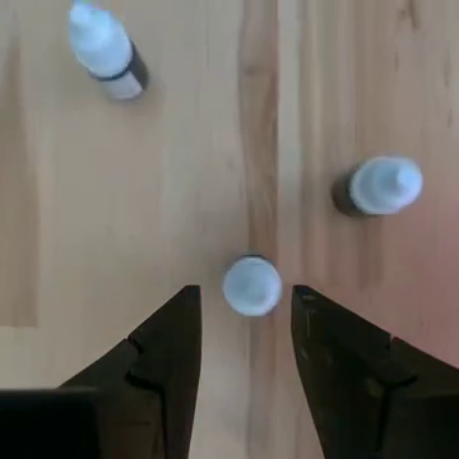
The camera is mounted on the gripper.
Prompt: If the stray bottle seen at (380, 186) drifted to the left in the image, would it gain clearance from the white-capped bottle seen at (106, 52)? Format: JSON
Response: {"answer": "no"}

Prompt: Because of the white-capped bottle seen at (106, 52), which side of the frame is the safe lane, right or left? Format: JSON
Response: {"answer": "right"}

